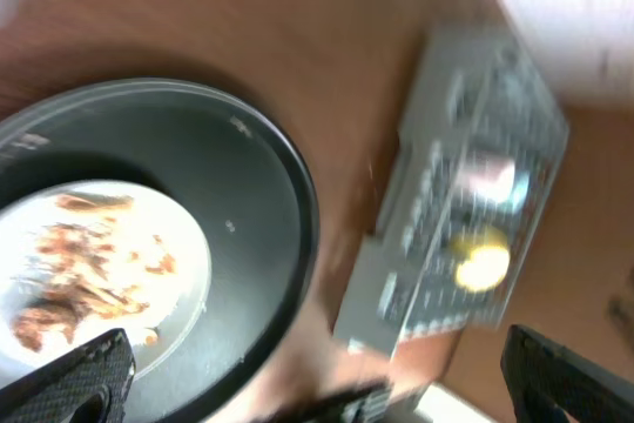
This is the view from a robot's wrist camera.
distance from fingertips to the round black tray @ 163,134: 273mm
